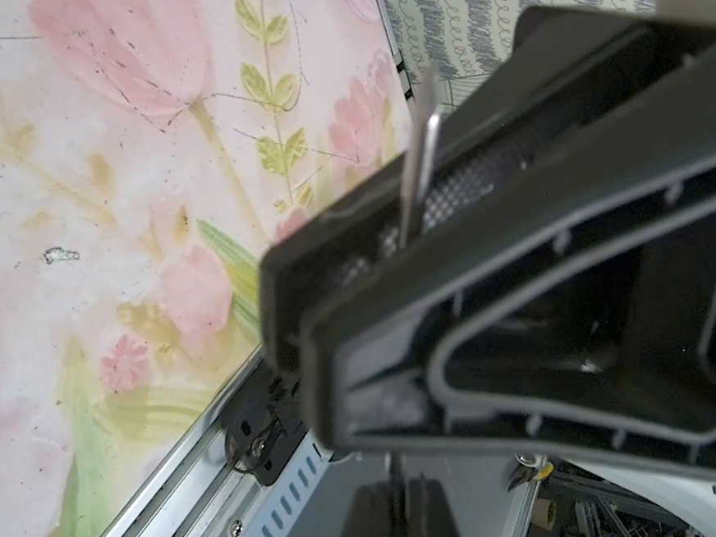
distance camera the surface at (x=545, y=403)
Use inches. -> Maybe 2.8 inches.
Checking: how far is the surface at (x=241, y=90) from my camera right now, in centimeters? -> About 39.0 centimeters.
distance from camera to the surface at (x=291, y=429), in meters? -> It's about 0.428 meters away.
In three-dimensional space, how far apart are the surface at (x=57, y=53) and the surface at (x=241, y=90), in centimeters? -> About 12.4 centimeters apart.
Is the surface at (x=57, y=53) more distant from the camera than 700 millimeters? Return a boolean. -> false
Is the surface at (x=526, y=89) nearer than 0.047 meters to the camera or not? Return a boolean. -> false
